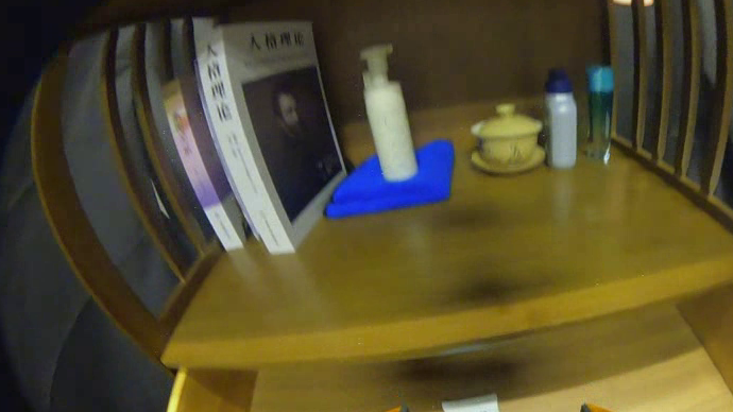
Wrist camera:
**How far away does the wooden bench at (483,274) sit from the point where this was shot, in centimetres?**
23 cm

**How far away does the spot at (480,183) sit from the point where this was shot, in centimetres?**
37 cm

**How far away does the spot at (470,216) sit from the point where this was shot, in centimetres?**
31 cm

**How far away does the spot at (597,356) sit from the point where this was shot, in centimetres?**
23 cm

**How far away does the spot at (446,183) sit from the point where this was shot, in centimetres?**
36 cm

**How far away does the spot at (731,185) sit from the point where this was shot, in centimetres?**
59 cm

